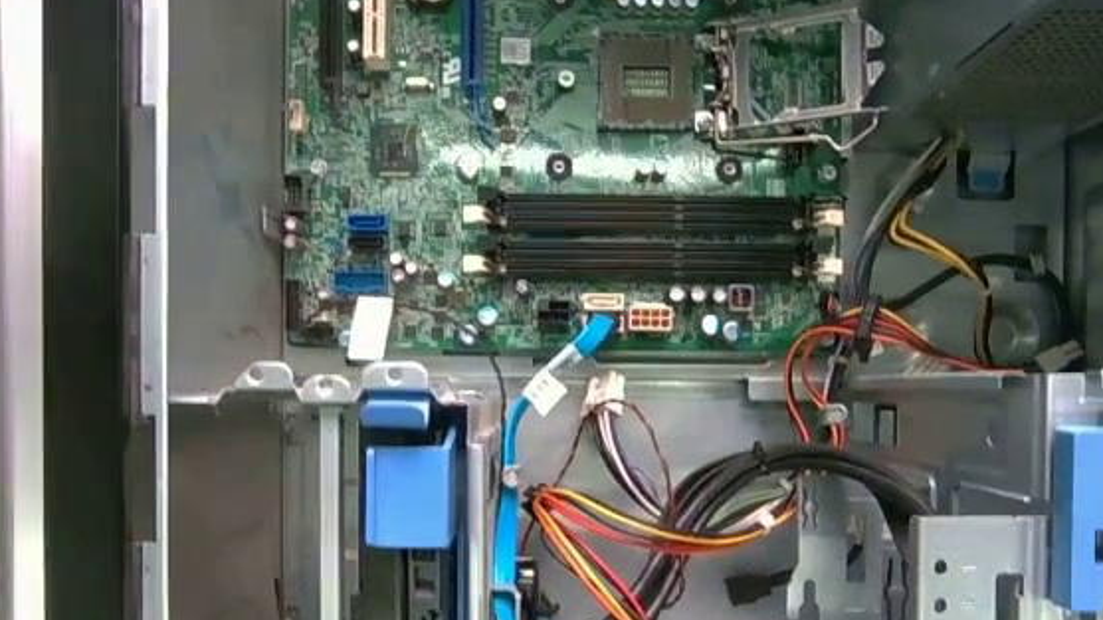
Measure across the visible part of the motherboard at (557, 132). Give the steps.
True size ≈ 24.1 cm
Edges: (287, 127), (846, 138)
Size in pixels = √((846 − 287)² + (138 − 127)²) = 559 px
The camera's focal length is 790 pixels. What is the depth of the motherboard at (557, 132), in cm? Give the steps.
Depth = focal length × true size ÷ size in pixels = 790 × 24.1 ÷ 559 = 34.1 cm
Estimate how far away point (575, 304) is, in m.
0.34
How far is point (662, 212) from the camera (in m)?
0.34
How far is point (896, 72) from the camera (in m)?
0.31
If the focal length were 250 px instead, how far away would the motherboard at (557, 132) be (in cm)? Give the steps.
Depth = focal length × true size ÷ size in pixels = 250 × 24.1 ÷ 559 = 10.8 cm
